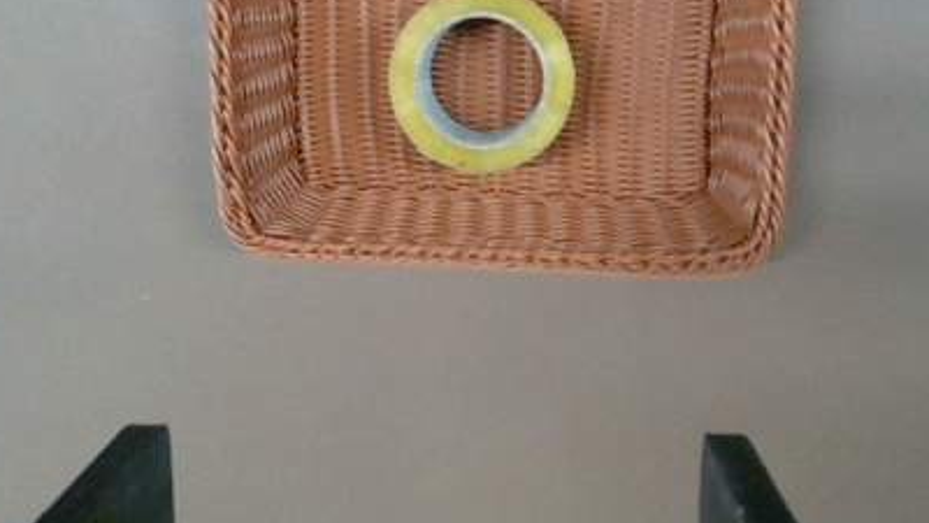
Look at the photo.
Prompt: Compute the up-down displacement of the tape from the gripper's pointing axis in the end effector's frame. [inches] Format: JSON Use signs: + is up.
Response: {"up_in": 1.1}

